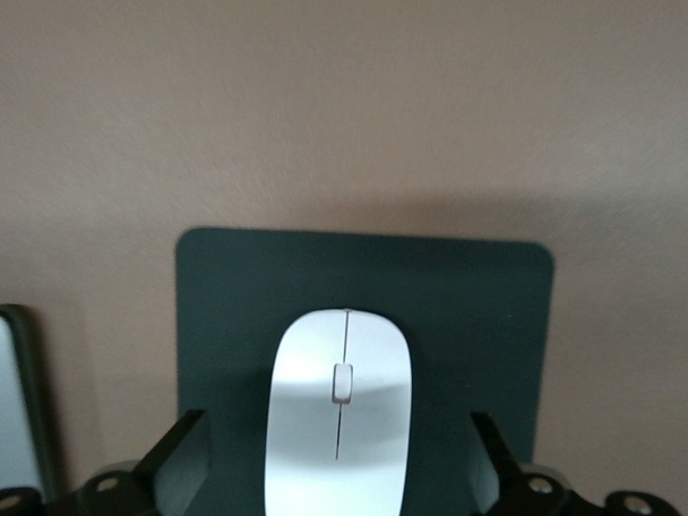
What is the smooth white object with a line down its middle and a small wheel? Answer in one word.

Mouse

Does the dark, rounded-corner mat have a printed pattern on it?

No, it looks plain, with no printed pattern.

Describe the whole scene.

A white computer mouse rests on a dark green mat with rounded corners, on a plain beige-brown surface. Two black gripper fingers reach in from the bottom, one on each side of the mouse. Part of a pale object with a dark edge shows at the left.

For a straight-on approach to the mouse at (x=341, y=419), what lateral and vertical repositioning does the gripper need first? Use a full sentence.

For a straight-on approach to the mouse at (x=341, y=419), shift the end effector 0.1 cm to the right and 0.3 cm up.

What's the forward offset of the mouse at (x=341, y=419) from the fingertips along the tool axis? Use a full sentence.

The along-axis distance from the fingertips to the mouse at (x=341, y=419) works out to 0.9 cm.

